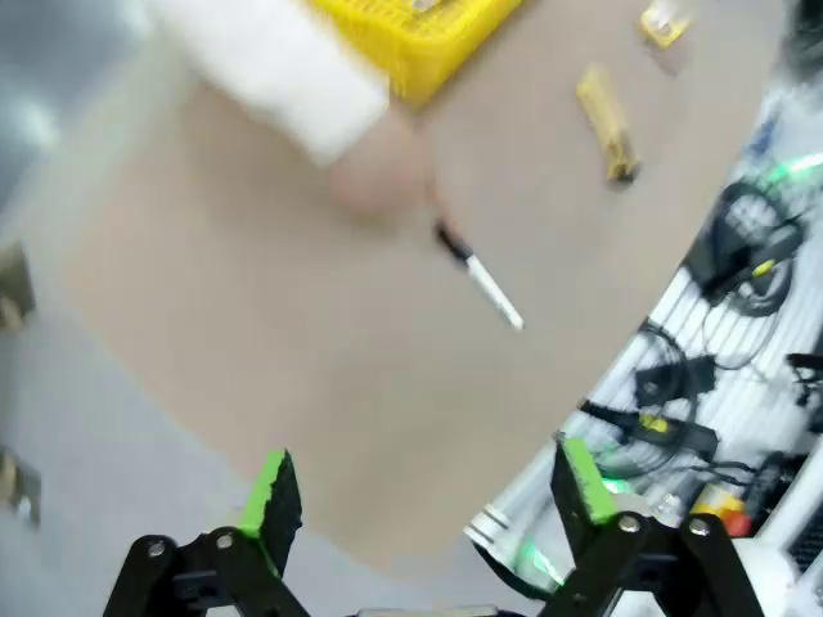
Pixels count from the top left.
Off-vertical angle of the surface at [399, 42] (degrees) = 6
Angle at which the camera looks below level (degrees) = 88
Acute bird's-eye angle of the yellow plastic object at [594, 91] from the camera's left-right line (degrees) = 76
